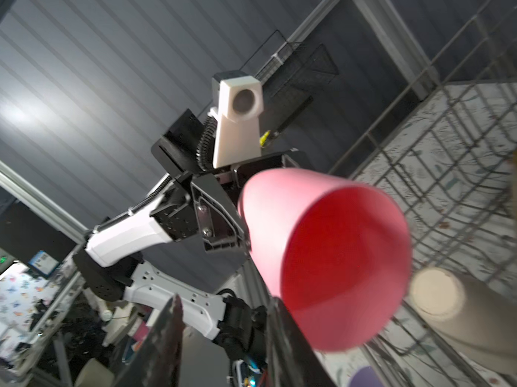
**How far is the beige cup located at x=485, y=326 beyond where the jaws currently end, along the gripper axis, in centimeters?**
9 cm

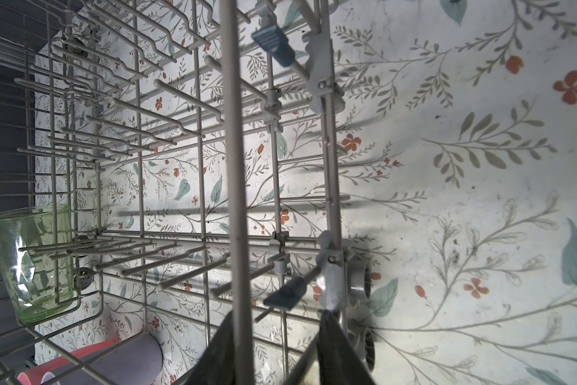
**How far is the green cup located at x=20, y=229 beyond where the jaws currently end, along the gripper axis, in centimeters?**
20 cm

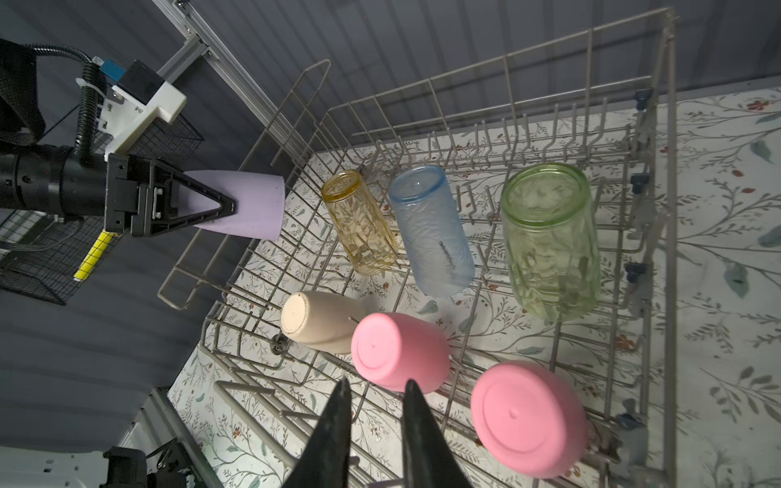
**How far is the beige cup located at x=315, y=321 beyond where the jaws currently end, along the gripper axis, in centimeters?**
19 cm

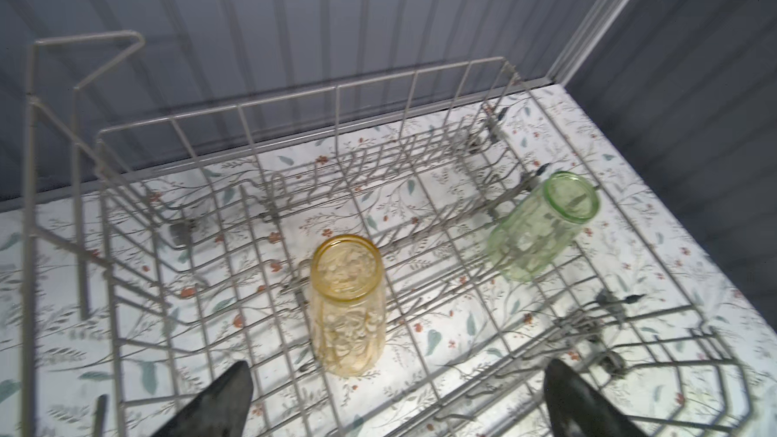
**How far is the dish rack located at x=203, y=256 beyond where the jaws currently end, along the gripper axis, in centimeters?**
26 cm

